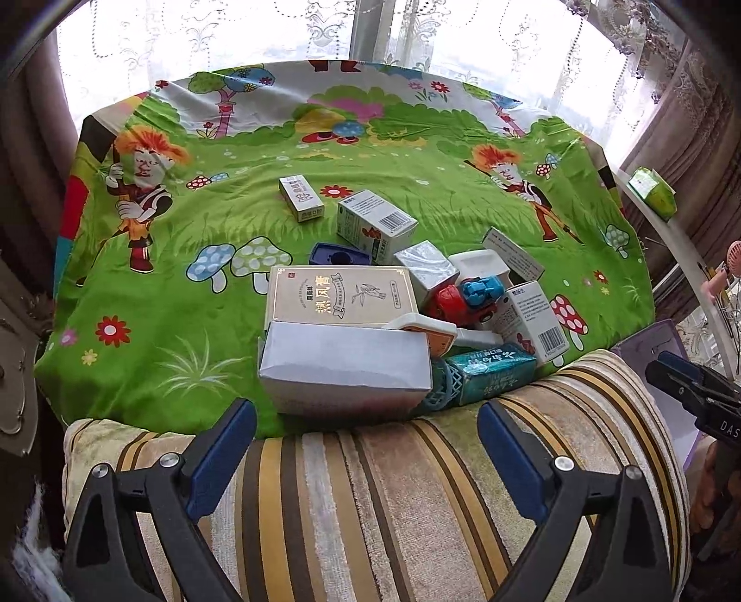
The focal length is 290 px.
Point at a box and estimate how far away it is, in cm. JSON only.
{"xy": [320, 371], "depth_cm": 13.6}
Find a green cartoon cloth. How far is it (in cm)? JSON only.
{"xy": [158, 327], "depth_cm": 18.9}
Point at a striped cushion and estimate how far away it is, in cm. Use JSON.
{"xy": [405, 511], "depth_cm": 10.3}
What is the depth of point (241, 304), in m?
0.222
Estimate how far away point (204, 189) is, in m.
0.297
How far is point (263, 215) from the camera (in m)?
0.283
